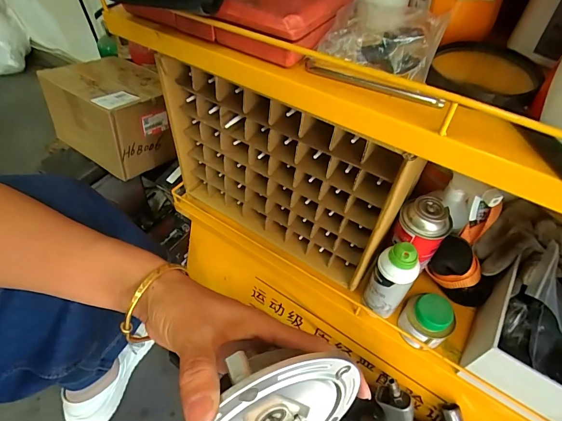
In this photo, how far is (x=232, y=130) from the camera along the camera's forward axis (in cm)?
50.7

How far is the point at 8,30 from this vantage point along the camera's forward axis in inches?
52.65

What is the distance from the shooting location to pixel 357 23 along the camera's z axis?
342 millimetres

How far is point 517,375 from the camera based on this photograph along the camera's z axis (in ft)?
1.305

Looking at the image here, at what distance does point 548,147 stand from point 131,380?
2.576 feet

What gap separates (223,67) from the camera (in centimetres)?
34.0

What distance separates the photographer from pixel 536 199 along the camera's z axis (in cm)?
24.3

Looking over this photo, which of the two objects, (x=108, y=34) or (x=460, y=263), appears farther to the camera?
(x=108, y=34)

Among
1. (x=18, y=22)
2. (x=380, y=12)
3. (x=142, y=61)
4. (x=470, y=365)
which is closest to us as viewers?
(x=380, y=12)

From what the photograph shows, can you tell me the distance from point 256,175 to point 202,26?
26.2cm

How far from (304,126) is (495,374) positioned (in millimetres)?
386

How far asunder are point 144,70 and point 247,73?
0.586 meters

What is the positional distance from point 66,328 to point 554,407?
54.4 centimetres

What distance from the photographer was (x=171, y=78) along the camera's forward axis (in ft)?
1.625

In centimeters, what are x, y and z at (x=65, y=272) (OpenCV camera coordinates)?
(-15.1, 4.4, 23.9)

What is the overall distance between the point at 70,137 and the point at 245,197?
0.491 meters

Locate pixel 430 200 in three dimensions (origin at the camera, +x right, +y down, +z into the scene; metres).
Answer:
(0.192, -0.013, 0.438)

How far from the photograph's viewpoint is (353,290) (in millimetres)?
531

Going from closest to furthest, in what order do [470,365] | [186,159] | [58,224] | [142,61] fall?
[58,224] → [470,365] → [186,159] → [142,61]

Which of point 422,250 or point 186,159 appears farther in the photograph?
point 186,159

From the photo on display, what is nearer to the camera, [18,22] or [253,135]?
[253,135]

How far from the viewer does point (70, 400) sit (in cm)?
56.8

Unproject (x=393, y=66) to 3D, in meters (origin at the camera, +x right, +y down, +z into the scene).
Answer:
(0.098, -0.125, 0.297)
